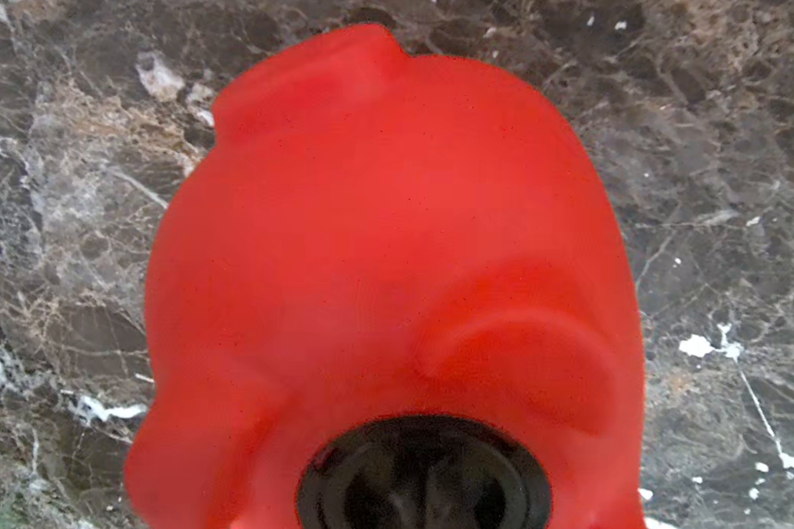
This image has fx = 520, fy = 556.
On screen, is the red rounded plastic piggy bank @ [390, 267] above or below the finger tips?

The red rounded plastic piggy bank @ [390, 267] appears above the finger tips in the frame.

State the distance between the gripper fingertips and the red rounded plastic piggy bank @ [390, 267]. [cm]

Distance is 4.7 centimetres.

